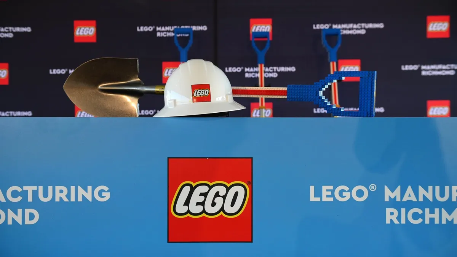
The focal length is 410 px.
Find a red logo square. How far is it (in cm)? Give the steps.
Location: (210, 200)
Endpoints: (198, 241), (221, 157)
Span in the image = √((221 − 198)² + (241 − 157)²) = 87 px
Physical span ≈ 26.3 cm
Depth = focal length × physical span / span in the image = 410 × 26.3 / 87 = 123.9 cm
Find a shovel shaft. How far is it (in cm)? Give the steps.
Location: (135, 88)
Endpoints: (98, 87), (164, 90)
Span in the image = √((164 − 98)² + (90 − 87)²) = 66 px
Physical span ≈ 27.1 cm
Depth = focal length × physical span / span in the image = 410 × 27.1 / 66 = 168.3 cm
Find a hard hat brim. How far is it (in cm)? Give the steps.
Location: (198, 109)
Endpoints: (155, 114), (244, 106)
Span in the image = √((244 − 155)² + (114 − 106)²) = 89 px
Physical span ≈ 29.2 cm
Depth = focal length × physical span / span in the image = 410 × 29.2 / 89 = 134.5 cm
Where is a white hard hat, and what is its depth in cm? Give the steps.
Location: (198, 91)
Endpoints: (164, 93), (230, 88)
Span in the image = √((230 − 164)² + (93 − 88)²) = 66 px
Physical span ≈ 22.5 cm
Depth = focal length × physical span / span in the image = 410 × 22.5 / 66 = 139.8 cm
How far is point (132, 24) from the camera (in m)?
3.18
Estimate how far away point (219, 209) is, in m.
1.25
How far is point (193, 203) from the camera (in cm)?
124.5
